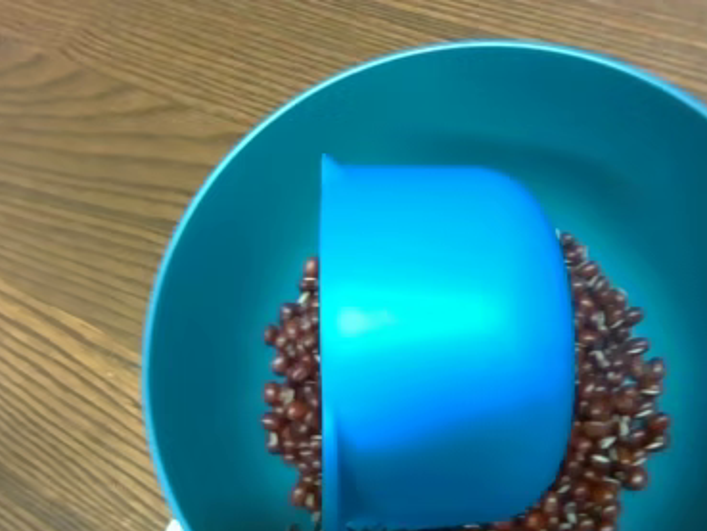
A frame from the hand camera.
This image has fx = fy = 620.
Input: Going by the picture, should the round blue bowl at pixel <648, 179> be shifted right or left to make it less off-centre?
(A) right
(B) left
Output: B
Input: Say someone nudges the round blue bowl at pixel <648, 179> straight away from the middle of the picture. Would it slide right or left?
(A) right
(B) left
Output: A
